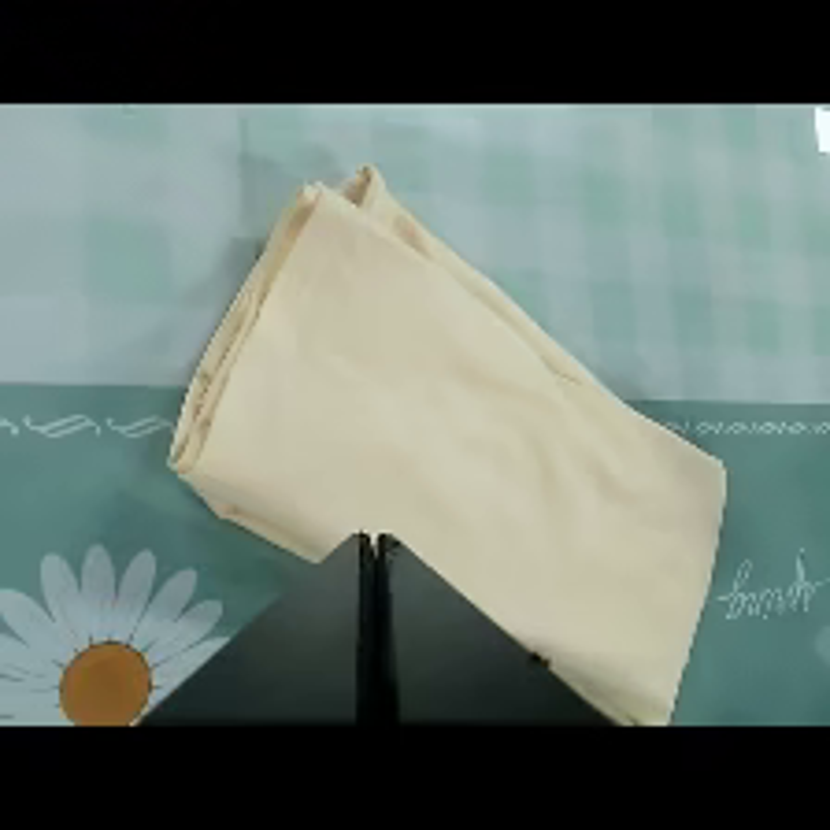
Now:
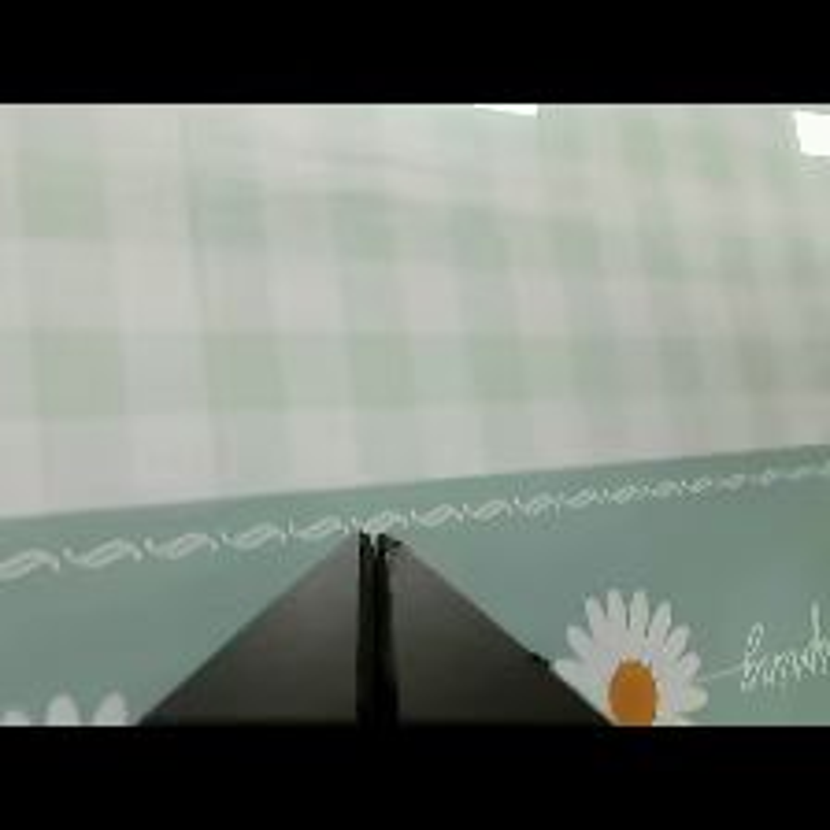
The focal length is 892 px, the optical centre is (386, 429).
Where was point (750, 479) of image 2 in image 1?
[750, 429]
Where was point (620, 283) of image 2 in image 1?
[641, 233]
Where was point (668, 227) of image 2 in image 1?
[690, 184]
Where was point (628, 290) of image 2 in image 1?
[647, 240]
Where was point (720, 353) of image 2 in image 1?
[730, 308]
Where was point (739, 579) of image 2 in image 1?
[732, 519]
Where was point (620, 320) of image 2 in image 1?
[639, 267]
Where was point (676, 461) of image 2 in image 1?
[682, 403]
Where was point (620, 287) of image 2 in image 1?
[641, 236]
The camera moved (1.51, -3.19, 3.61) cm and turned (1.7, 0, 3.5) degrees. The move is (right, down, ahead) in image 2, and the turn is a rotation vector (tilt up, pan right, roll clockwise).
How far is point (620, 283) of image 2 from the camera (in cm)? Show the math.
Match in image 1: (641, 233)
Lens distortion: small
Corrected for the turn = (641, 233) rotated by (-1.7, 0, -3.5) degrees = (628, 245)
Disparity in y = 245 - 283 = -38 px
Pixels from centre = 245 - 429 = -184 px
Depth = (focal length * move down - pixels from centre * move ahead) / disparity = (892 * (-3.19) - (-184) * 3.61) / (-38) = (-2845.48 - (-664.24)) / (-38) = -2181.24 / (-38) = 57.4 cm
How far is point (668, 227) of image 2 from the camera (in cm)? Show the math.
Match in image 1: (690, 184)
Lens distortion: small
Corrected for the turn = (690, 184) rotated by (-1.7, 0, -3.5) degrees = (673, 194)
Disparity in y = 194 - 227 = -33 px
Pixels from centre = 194 - 429 = -235 px
Depth = (focal length * move down - pixels from centre * move ahead) / disparity = (892 * (-3.19) - (-235) * 3.61) / (-33) = (-2845.48 - (-848.35)) / (-33) = -1997.13 / (-33) = 60.5 cm
